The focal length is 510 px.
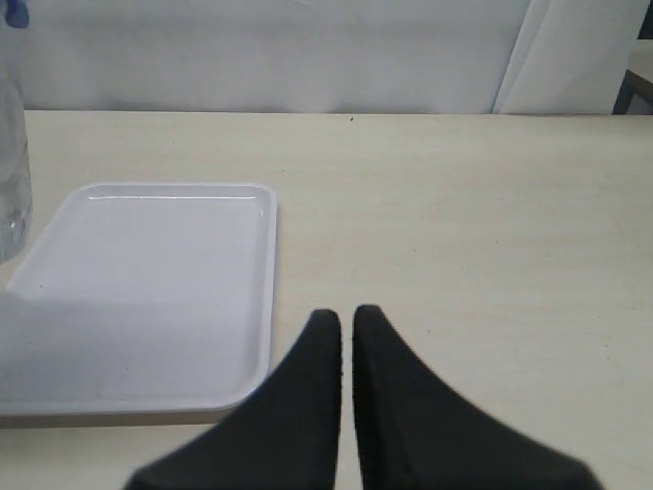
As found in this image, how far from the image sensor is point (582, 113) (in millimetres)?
746

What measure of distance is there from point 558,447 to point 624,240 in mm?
272

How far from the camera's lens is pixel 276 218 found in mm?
489

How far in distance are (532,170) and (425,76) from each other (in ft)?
0.652

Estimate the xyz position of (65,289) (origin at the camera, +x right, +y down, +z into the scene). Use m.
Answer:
(-0.204, 0.034, 0.405)

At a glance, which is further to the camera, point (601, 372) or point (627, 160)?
point (627, 160)

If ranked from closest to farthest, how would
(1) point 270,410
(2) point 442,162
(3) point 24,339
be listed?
(1) point 270,410 < (3) point 24,339 < (2) point 442,162

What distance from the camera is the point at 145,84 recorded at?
2.250 ft

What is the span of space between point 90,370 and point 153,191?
0.227m

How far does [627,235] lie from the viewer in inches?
20.22

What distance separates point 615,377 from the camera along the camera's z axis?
364 millimetres

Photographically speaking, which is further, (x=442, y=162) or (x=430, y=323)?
(x=442, y=162)

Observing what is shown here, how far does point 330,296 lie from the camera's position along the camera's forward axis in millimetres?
414

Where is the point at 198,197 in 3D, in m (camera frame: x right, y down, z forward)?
(-0.131, -0.049, 0.526)

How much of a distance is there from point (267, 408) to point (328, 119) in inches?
26.33

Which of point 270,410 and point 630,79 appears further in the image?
point 630,79

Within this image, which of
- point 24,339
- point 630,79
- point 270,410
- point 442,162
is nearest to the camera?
point 270,410

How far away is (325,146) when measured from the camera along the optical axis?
0.643m

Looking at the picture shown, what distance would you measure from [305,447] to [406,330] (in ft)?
1.099

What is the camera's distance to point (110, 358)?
35.2 centimetres

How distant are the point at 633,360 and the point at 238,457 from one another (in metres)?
0.399

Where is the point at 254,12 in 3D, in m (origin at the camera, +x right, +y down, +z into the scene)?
(-0.090, -0.291, 0.636)

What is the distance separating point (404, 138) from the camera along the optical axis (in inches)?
26.66
